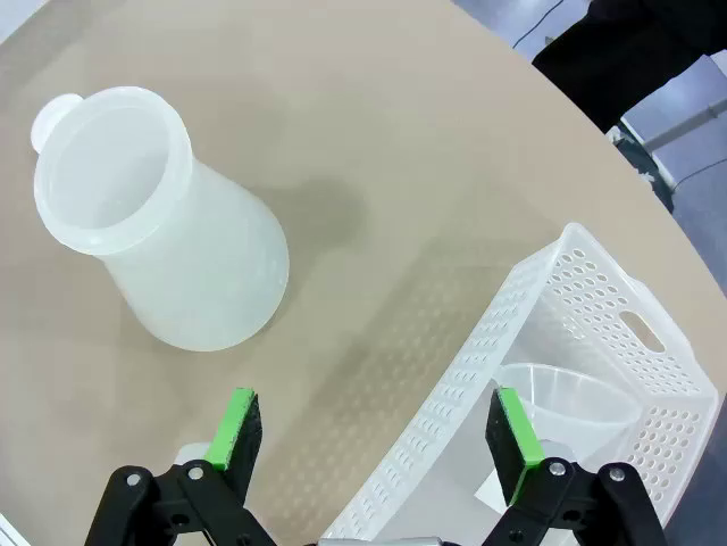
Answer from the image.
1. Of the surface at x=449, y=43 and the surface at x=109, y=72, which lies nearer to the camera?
The surface at x=109, y=72
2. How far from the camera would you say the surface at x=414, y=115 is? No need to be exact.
29 cm
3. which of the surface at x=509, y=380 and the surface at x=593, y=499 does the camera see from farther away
The surface at x=509, y=380
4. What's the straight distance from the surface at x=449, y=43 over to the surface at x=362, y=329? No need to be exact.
24 cm
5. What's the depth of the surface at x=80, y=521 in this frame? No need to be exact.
21 cm
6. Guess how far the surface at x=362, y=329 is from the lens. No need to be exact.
26 cm
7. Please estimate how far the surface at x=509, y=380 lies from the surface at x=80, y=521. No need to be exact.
34 cm
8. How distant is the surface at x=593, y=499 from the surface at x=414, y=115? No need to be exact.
27 cm
